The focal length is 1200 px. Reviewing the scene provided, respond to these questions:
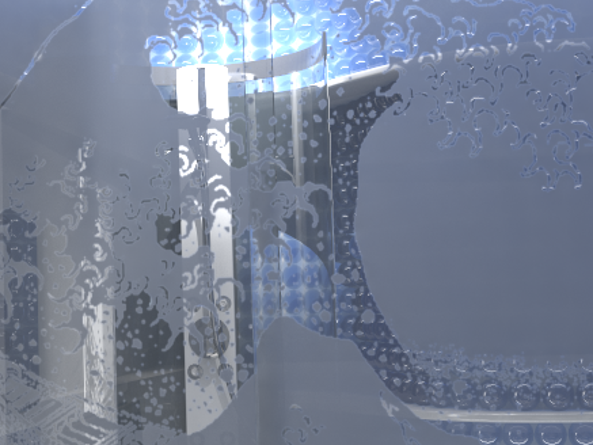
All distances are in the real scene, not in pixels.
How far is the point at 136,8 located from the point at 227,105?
1.28ft

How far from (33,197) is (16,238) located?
0.41 feet

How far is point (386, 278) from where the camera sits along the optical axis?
329 centimetres

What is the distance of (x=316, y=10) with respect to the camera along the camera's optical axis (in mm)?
3349

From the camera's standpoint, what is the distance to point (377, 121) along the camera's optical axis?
3.31 metres

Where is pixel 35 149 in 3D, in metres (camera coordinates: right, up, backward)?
(-0.75, 0.21, -3.43)

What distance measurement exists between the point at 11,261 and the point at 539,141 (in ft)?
4.97

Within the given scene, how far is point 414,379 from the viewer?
327cm

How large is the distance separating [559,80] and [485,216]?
1.38 feet

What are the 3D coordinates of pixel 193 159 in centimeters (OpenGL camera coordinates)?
(-29, 18, -338)

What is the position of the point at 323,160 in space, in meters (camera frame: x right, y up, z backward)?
(0.07, 0.17, -3.32)

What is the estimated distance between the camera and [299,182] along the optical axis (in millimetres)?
3328

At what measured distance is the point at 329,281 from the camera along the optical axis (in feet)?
10.8

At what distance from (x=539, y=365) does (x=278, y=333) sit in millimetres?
703

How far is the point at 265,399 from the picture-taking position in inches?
130

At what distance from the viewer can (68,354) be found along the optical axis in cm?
339

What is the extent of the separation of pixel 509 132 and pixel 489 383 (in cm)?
68

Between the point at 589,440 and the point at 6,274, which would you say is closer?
the point at 589,440

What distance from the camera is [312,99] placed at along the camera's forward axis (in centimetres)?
334
